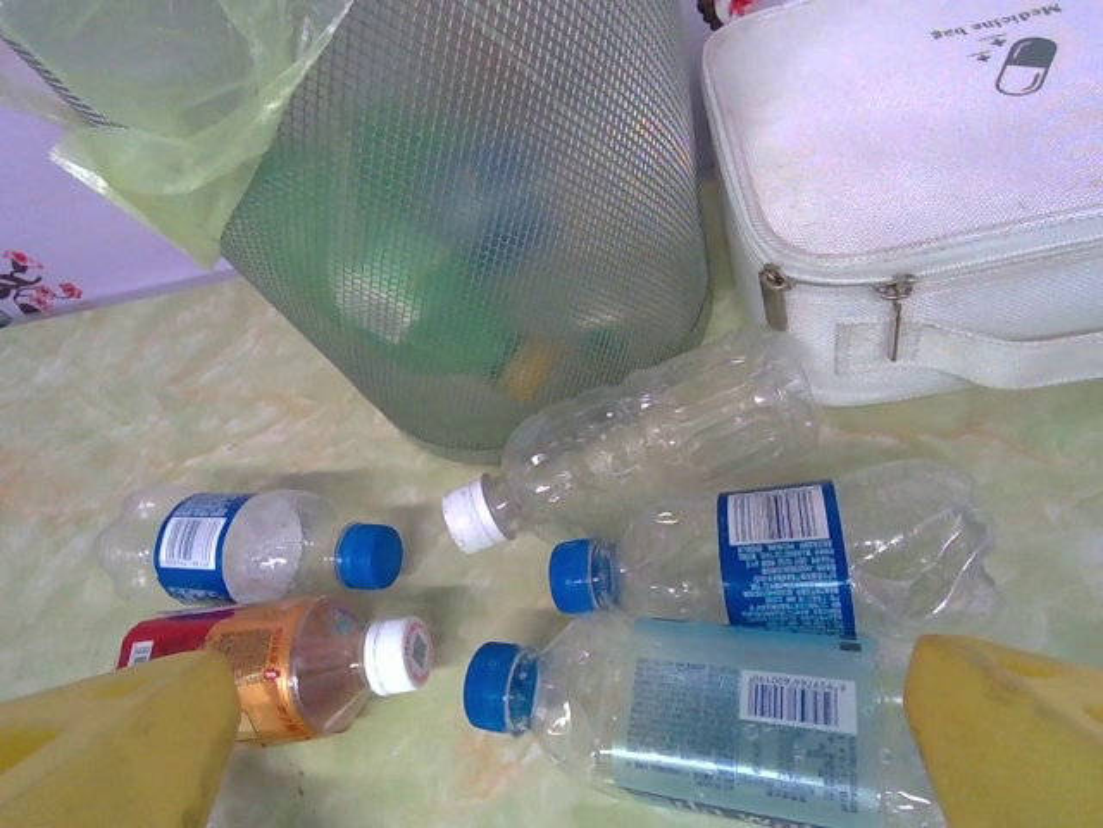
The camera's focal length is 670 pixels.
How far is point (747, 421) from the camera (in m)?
0.27
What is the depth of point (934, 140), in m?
0.27
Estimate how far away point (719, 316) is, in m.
0.37
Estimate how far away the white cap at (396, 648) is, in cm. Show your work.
Actual size ≈ 2.8 cm
Endpoints: (392, 620), (403, 692)
Size in pixels = sqrt((403 - 392)^2 + (692 - 620)^2) = 73 px
Distance = focal length * actual size / size in pixels = 670 * 2.8 / 73 = 25.7 cm
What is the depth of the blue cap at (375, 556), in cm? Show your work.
Actual size ≈ 3.0 cm
Endpoints: (336, 556), (402, 556)
Size in pixels = 402 - 336 = 66 px
Distance = focal length * actual size / size in pixels = 670 * 3.0 / 66 = 30.5 cm
